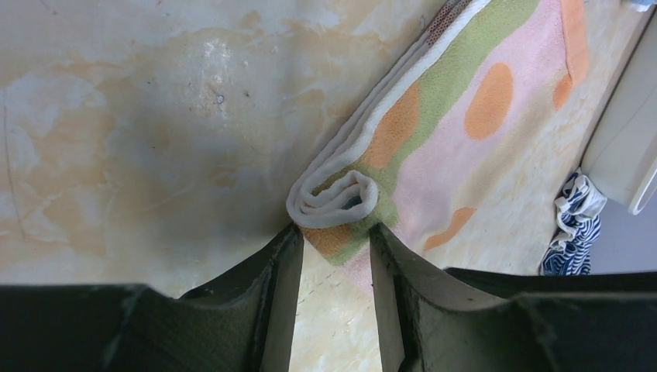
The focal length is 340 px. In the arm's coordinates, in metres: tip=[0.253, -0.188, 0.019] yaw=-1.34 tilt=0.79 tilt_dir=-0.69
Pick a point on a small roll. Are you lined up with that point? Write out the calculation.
Small roll: at (337, 198)
Spot straight below the gripper: (334, 229)
Gap right in the image ≈ -0.005 m
Gap up in the image ≈ 0.020 m
Image right, in the arm's axes = (cos(yaw), sin(yaw)) = (cos(-1.34), sin(-1.34)) = (0.229, -0.973)
Image up, in the arm's axes = (-sin(yaw), cos(yaw)) = (0.973, 0.229)
Move = gap right · image right + gap up · image up = -0.005 · (0.229, -0.973) + 0.020 · (0.973, 0.229) = (0.018, 0.009) m
Target = tip + move = (0.253, -0.188) + (0.018, 0.009) = (0.271, -0.179) m
Length of the move = √(0.018² + 0.009²) = 0.02012 m
Lined up (within 0.02 m)? 0.02012 ≥ 0.02, so no
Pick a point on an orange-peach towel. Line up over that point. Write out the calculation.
Orange-peach towel: at (465, 116)
Spot straight below the gripper: (334, 229)
Gap right in the image ≈ 0.101 m
Gap up in the image ≈ 0.036 m
Image right, in the arm's axes = (cos(yaw), sin(yaw)) = (cos(-1.34), sin(-1.34)) = (0.229, -0.973)
Image up, in the arm's axes = (-sin(yaw), cos(yaw)) = (0.973, 0.229)
Move = gap right · image right + gap up · image up = 0.101 · (0.229, -0.973) + 0.036 · (0.973, 0.229) = (0.058, -0.090) m
Target = tip + move = (0.253, -0.188) + (0.058, -0.090) = (0.311, -0.278) m
Length of the move = √(0.058² + (-0.090)²) = 0.107 m
Lined up before the move (within 0.02 m)? 0.107 ≥ 0.02, so no
